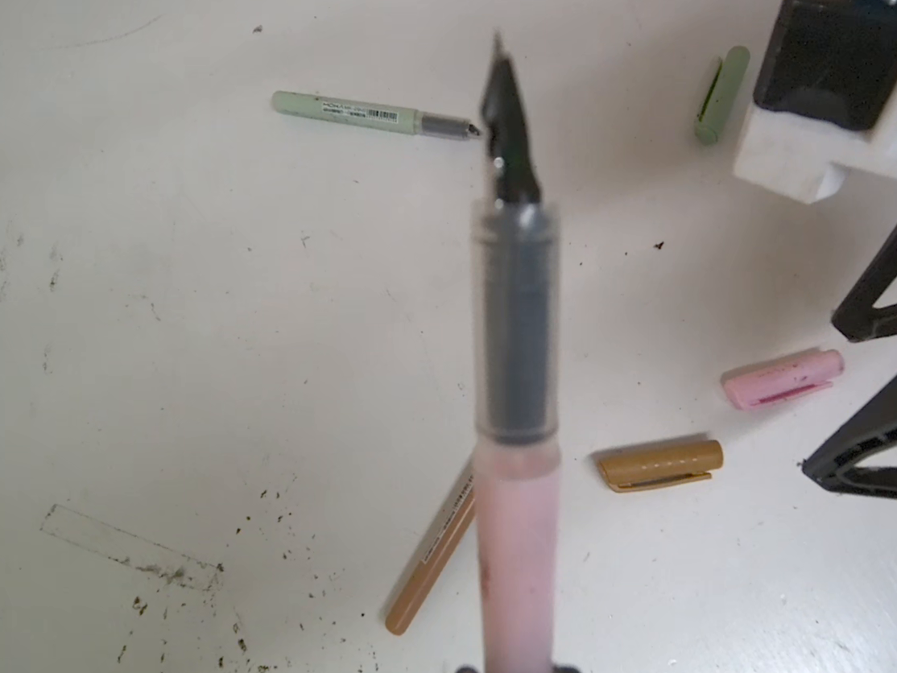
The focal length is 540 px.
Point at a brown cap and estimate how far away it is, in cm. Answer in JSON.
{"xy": [662, 465], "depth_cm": 24.8}
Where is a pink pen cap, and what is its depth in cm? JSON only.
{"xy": [786, 378], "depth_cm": 26.4}
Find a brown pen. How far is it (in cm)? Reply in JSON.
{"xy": [452, 519], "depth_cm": 24.5}
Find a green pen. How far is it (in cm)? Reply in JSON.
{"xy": [335, 109], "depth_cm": 29.4}
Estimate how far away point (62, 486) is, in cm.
24.7
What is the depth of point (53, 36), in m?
0.311
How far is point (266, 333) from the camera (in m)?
0.267
